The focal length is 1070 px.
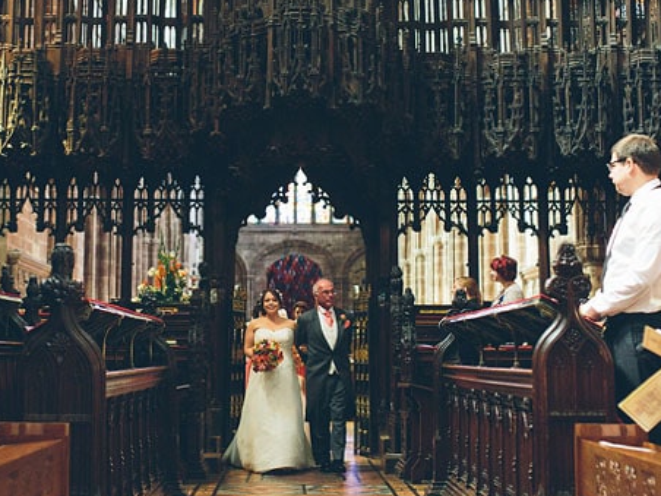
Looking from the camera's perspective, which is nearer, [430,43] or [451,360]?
[451,360]

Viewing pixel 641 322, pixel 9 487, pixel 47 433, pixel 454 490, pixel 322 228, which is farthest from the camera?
pixel 322 228

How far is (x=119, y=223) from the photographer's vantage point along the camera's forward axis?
10403 mm

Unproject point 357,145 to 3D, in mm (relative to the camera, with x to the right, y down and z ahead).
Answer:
(246, -939, 9779)

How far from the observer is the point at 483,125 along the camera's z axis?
10.1 meters

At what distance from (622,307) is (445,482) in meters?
3.45

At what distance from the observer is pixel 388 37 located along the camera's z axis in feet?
32.1

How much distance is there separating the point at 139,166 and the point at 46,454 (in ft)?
24.1

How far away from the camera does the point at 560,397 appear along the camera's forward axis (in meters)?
4.06

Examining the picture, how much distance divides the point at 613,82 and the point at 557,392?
663 centimetres

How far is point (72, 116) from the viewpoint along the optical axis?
389 inches

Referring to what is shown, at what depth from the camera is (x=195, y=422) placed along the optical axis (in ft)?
26.3

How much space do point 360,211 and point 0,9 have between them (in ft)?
13.3

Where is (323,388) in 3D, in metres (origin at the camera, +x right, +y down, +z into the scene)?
(-0.06, 1.12, 8.64)

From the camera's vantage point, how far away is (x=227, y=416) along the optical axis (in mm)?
9742

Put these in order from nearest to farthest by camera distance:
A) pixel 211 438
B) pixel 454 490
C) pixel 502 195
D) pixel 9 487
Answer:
pixel 9 487
pixel 454 490
pixel 211 438
pixel 502 195

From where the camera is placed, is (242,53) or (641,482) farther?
(242,53)

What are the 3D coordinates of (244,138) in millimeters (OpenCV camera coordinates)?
(-799, -1023, 9902)

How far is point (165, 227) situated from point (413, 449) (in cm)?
1846

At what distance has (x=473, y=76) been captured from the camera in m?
10.1

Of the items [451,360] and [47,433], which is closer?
[47,433]

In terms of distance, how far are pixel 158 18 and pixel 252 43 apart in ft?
4.27

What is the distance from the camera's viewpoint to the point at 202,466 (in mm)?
7865
